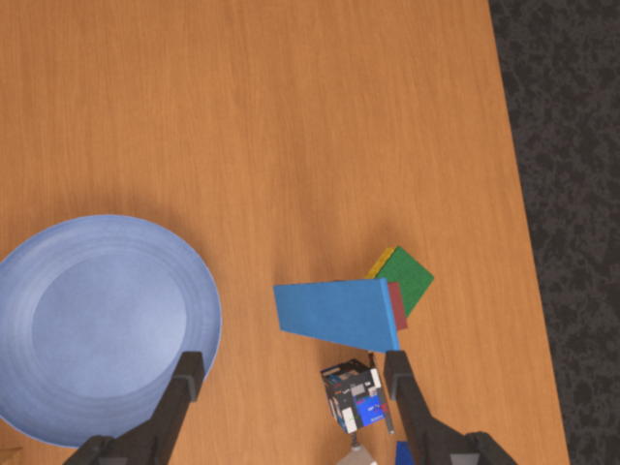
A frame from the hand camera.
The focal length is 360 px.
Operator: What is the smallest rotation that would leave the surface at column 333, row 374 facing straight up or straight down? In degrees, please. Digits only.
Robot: 90
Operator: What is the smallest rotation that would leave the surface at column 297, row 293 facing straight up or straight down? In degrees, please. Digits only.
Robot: 75
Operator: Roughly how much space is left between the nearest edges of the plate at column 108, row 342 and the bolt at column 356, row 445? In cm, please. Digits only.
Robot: 20.0
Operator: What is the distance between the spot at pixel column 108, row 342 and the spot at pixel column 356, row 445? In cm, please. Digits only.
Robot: 33.6
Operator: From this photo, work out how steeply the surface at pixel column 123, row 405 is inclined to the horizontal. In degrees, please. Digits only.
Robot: 18
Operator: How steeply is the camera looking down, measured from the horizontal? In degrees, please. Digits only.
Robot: 75
